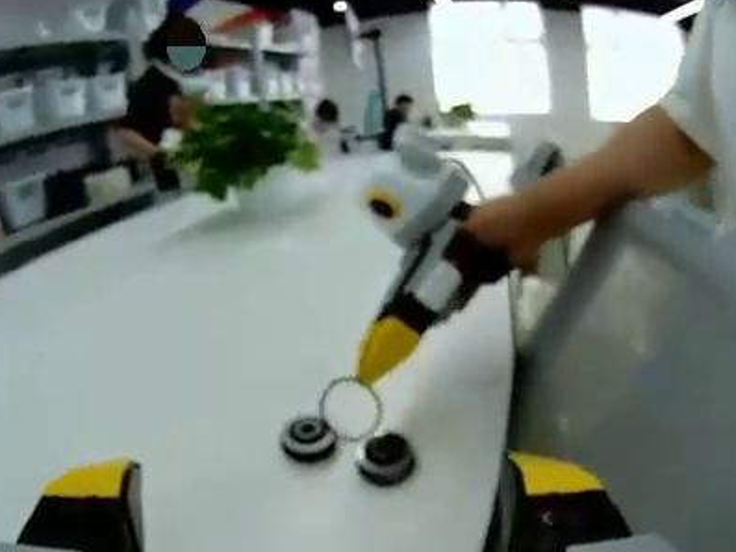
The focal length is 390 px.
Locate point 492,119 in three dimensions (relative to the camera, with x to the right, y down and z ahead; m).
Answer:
(1.710, -2.070, 4.816)

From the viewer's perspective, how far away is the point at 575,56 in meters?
4.07

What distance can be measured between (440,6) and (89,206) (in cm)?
491.2

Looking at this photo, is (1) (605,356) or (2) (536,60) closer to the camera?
(1) (605,356)

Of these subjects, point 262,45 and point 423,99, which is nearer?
point 262,45

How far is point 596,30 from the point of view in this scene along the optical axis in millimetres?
3806

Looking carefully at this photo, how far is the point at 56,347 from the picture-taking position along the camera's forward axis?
43.0cm

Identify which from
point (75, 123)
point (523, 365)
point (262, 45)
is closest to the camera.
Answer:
point (523, 365)

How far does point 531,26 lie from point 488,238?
5.44 m

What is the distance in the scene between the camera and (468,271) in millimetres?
288

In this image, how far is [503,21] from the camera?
4.23m

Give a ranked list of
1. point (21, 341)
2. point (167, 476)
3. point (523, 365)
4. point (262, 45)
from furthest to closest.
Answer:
point (262, 45), point (21, 341), point (523, 365), point (167, 476)

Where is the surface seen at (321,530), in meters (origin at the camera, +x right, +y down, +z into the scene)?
(-0.025, 0.169, 0.222)

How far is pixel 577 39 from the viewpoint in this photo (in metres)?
3.97

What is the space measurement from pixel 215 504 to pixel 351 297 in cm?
33.8

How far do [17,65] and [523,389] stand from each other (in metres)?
2.81

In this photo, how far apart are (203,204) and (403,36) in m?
4.83

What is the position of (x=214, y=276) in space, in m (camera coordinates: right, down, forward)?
(-0.258, 0.001, 0.628)

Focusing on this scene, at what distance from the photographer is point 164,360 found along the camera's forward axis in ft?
1.34

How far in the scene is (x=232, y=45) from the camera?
287.0cm

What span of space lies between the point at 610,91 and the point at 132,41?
5.27 meters

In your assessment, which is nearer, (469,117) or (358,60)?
(358,60)

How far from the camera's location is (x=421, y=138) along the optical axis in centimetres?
28.5
